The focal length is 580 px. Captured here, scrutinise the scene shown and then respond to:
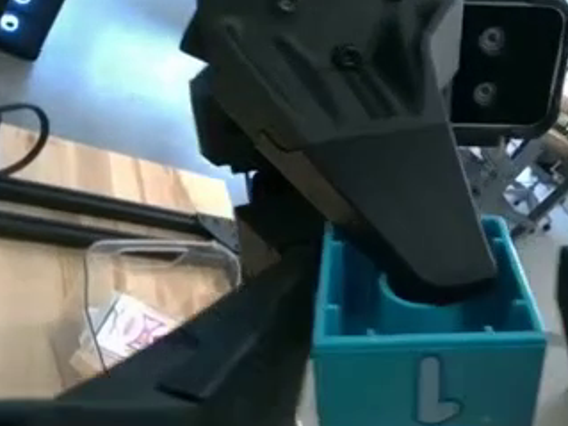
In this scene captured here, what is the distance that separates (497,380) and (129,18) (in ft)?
10.712

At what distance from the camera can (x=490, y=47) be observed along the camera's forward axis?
0.547 ft

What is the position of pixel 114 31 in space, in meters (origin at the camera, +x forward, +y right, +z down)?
(2.897, -0.787, -0.869)

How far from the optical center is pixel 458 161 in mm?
99

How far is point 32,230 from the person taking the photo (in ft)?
2.206

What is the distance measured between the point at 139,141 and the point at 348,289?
231.7 cm

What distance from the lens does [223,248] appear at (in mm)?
809

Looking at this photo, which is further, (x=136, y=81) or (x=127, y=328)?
(x=136, y=81)

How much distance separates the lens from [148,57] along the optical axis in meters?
2.907

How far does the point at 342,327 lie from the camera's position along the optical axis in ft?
0.305

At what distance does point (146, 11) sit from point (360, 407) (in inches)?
136.66

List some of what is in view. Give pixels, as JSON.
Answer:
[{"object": "block", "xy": [430, 332]}]

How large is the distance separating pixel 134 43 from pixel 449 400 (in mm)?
3058

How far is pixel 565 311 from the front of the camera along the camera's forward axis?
0.309 feet

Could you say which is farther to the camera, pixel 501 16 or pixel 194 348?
pixel 501 16

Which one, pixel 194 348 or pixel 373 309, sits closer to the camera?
pixel 194 348

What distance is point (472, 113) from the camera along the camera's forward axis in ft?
0.594

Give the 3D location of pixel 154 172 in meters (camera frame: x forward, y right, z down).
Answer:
(0.871, -0.179, -0.060)
